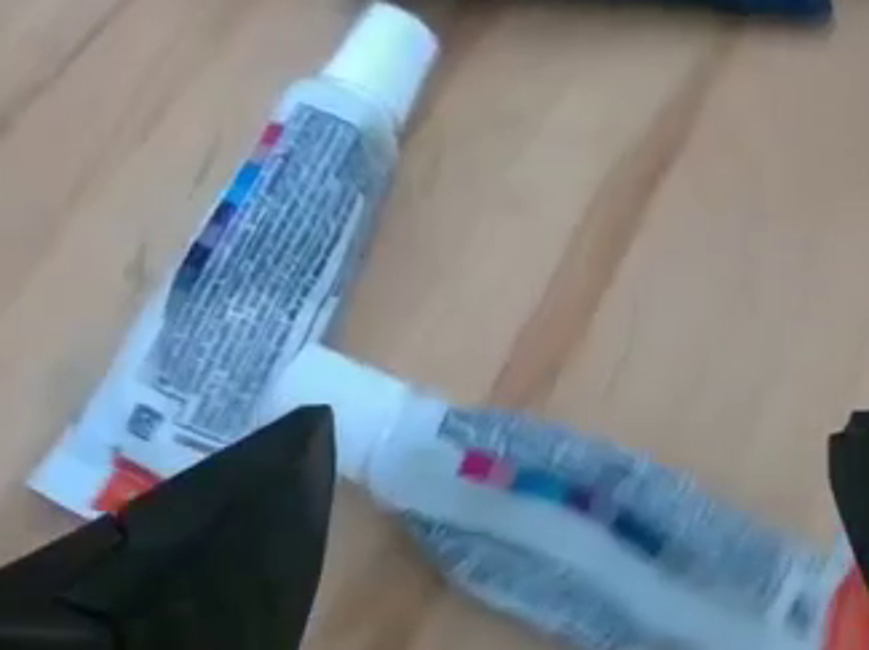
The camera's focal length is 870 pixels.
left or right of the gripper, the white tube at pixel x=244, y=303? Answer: left
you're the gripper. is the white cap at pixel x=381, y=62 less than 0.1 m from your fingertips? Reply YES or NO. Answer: YES
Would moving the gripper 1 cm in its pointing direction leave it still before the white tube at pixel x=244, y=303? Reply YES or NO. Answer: YES
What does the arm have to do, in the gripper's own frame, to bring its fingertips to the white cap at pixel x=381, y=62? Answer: left: 0.031 m, then up: 0.039 m, then forward: 0.067 m
